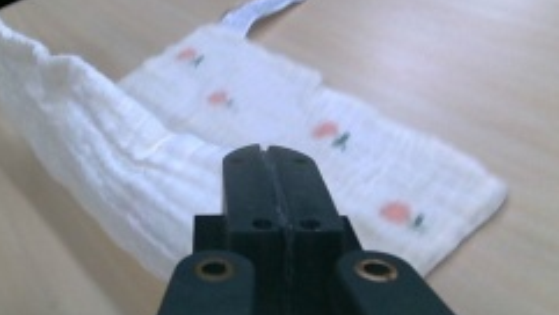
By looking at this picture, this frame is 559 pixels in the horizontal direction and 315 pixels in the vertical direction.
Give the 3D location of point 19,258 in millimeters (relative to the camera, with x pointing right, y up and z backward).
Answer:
(-147, -57, -270)

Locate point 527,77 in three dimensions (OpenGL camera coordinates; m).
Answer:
(0.158, 0.052, -0.344)

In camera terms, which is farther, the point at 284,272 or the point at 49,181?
the point at 49,181

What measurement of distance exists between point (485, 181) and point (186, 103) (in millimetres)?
201

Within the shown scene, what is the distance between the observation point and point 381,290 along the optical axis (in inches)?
2.65

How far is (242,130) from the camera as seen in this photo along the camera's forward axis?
13.12 inches

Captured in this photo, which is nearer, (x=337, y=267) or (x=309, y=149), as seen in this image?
(x=337, y=267)

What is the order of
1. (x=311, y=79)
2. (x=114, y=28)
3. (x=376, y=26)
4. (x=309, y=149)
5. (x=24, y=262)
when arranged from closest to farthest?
(x=24, y=262), (x=309, y=149), (x=311, y=79), (x=376, y=26), (x=114, y=28)

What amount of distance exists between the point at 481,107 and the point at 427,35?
0.089m

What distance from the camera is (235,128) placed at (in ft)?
1.104

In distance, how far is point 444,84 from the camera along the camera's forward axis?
1.142 ft

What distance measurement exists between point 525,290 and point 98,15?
0.437m

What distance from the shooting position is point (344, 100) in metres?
0.346

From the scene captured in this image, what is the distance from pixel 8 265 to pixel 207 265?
0.811 feet

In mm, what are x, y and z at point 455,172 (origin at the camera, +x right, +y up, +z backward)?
(95, -8, -289)

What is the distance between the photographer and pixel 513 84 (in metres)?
0.340

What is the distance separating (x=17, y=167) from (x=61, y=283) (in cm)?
11.6

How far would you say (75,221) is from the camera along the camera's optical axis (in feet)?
0.940

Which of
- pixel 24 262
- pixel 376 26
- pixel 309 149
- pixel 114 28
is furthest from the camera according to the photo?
pixel 114 28

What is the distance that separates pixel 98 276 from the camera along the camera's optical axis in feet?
0.836

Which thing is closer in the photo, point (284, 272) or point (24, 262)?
point (284, 272)

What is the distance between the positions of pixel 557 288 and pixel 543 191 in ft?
0.192

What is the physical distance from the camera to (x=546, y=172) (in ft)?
0.931
